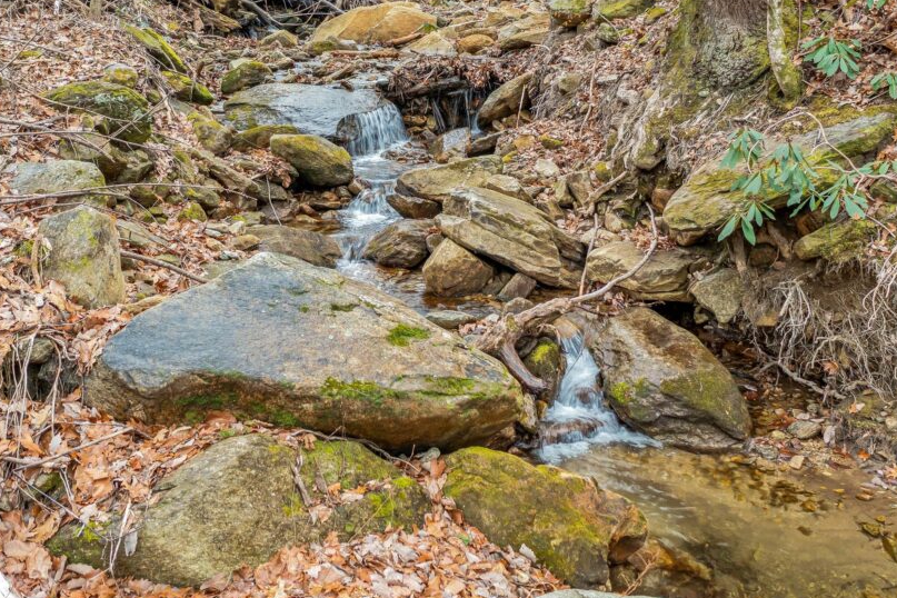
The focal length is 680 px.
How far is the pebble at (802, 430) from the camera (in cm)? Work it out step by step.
Opposite edges: (786, 429), (822, 429)
Actual size ~ 29.8 cm
Size in pixels = 822 - 786 = 36 px
Distance from the camera = focal length * actual size / size in pixels = 680 * 29.8 / 36 = 562.9 cm
